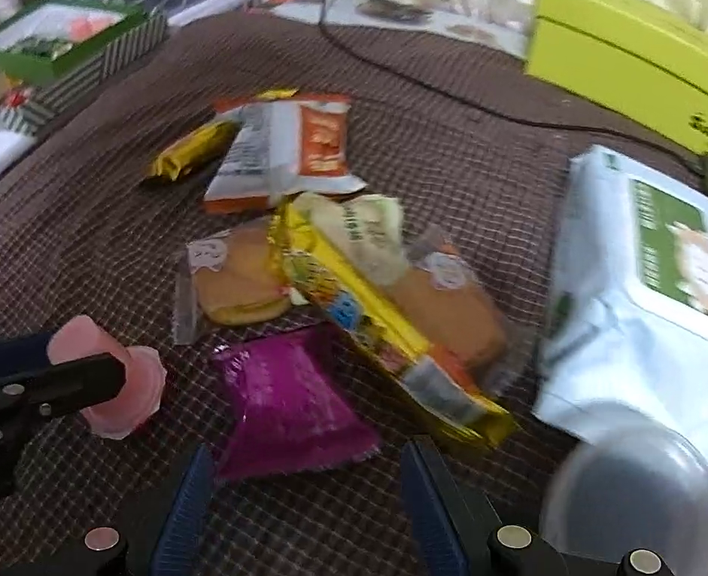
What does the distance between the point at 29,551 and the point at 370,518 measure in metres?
0.156

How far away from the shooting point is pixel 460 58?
377 millimetres

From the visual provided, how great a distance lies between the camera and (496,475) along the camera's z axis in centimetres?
17.7

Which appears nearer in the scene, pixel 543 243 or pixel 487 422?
pixel 487 422

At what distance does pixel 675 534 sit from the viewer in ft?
0.354

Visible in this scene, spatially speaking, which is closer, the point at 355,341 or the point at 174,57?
the point at 355,341

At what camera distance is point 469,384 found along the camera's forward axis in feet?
0.561

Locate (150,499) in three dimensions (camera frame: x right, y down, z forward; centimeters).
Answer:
(-4.2, 4.4, 8.2)

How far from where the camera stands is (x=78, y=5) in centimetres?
47.2

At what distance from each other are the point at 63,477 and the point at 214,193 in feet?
0.540

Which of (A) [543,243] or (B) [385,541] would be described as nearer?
(B) [385,541]

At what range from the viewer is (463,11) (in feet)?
1.620

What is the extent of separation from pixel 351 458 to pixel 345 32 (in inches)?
15.27

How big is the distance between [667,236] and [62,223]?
35.0cm

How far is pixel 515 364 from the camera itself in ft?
0.668

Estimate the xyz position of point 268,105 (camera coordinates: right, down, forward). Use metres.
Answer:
(-0.046, -0.105, 0.246)

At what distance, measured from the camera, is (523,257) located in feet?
0.805

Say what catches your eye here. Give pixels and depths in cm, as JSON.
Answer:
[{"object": "purple packet", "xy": [289, 411], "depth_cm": 16.5}, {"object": "cup", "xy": [143, 400], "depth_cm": 17.2}]
